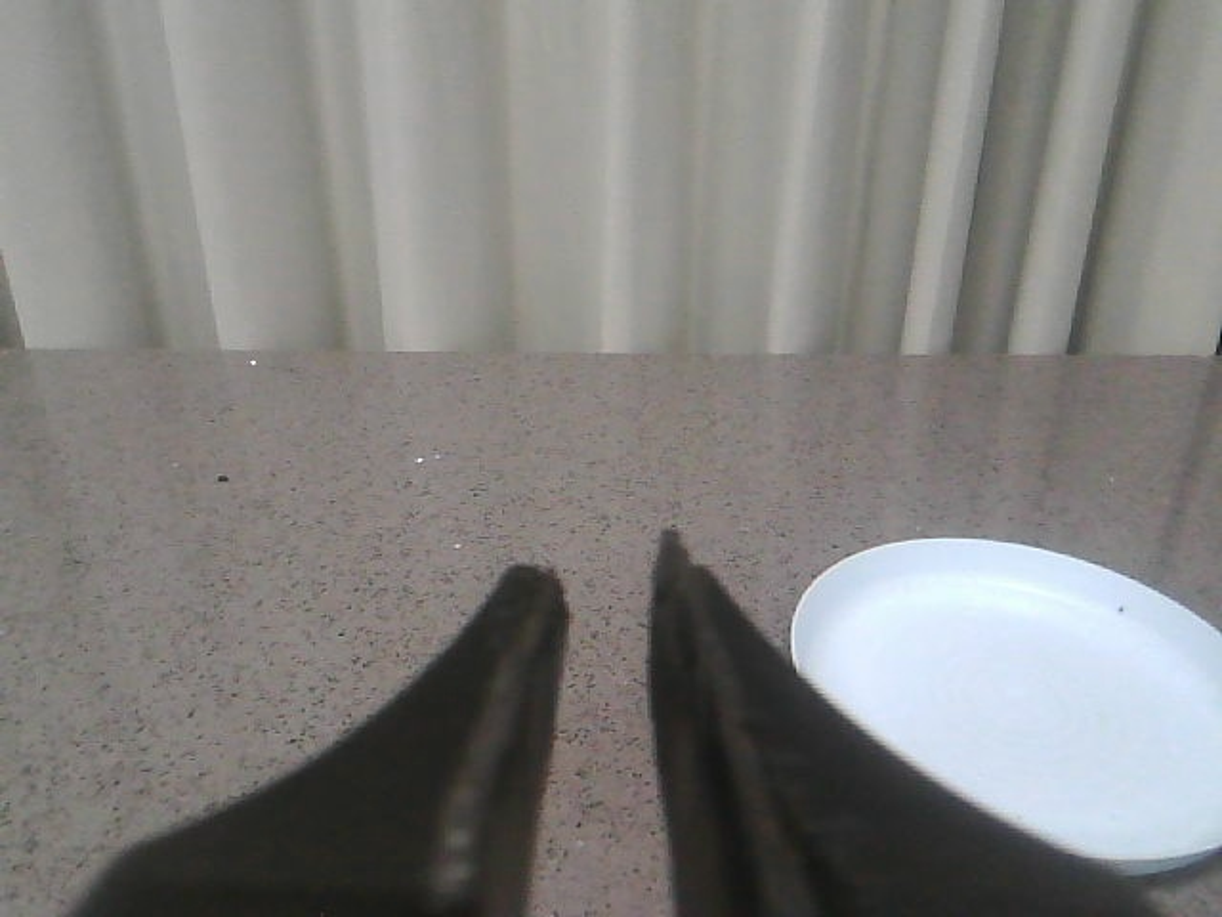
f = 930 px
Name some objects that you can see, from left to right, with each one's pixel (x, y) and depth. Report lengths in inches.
white curtain: [884, 176]; 27.7 in
white plate: [1077, 703]; 15.3 in

